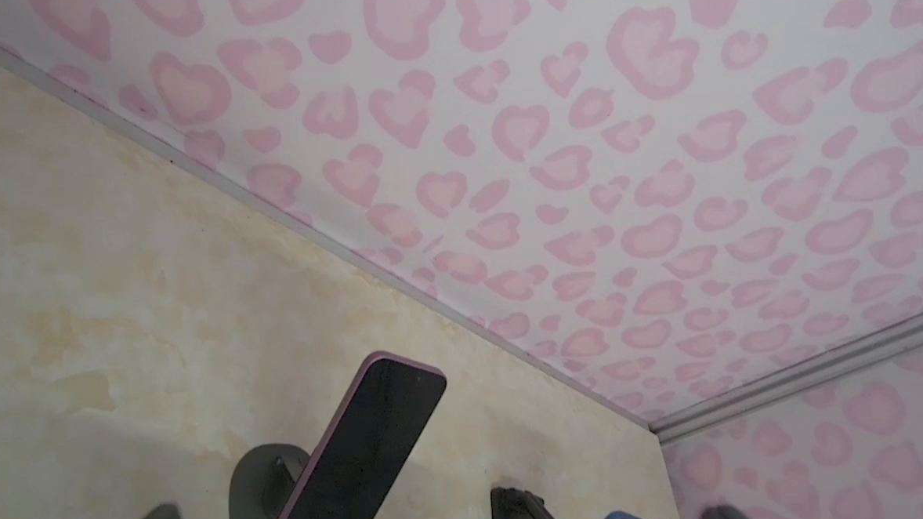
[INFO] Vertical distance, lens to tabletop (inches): 16.5
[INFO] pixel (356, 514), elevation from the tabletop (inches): 2.9
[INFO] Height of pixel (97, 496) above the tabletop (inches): 0.0
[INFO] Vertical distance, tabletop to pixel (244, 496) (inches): 0.0
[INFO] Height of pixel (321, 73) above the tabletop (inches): 5.8
